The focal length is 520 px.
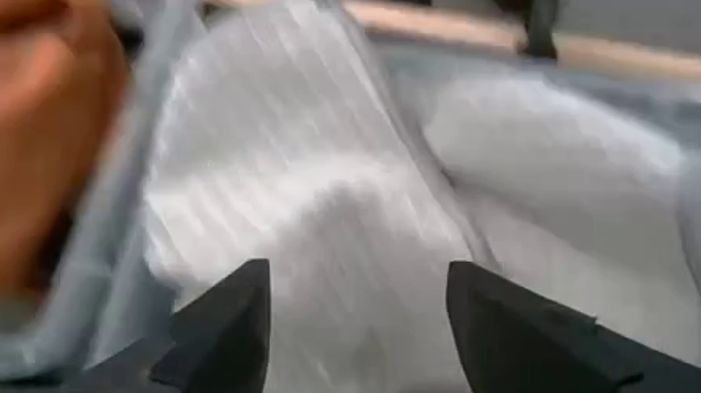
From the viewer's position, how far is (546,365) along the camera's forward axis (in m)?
0.073

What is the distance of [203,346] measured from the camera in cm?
6.7

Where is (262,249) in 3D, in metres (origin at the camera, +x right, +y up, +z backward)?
(-0.026, -0.016, -0.151)

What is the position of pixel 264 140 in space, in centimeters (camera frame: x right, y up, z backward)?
(-2.9, 1.9, -16.8)

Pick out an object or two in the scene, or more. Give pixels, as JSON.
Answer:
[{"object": "white towels", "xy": [330, 224]}]

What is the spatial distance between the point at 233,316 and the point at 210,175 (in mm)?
96

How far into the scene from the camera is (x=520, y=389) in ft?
0.263

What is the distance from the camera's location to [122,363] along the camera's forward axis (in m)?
0.063

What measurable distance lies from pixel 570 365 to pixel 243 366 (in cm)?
4.4

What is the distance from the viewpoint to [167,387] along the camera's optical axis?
56 mm

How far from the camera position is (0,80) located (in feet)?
0.578

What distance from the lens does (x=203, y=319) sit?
0.075 meters

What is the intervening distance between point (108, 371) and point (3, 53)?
0.172 m

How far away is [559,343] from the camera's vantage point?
0.072m
